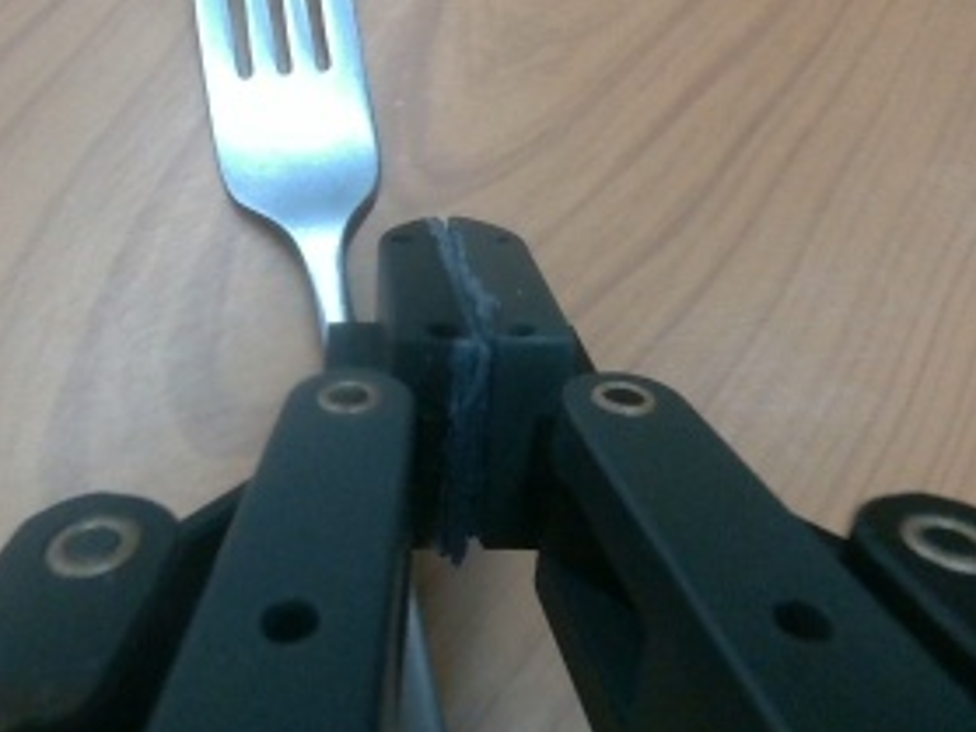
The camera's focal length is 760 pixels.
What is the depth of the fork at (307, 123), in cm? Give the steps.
Physical size ≈ 2.4 cm
Opposite edges: (213, 141), (372, 112)
Apparent size = √((372 − 213)² + (141 − 112)²) = 162 px
Depth = focal length × physical size / apparent size = 760 × 2.4 / 162 = 11.3 cm
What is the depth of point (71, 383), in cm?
10.3
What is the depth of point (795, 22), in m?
0.13
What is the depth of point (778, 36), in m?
0.13
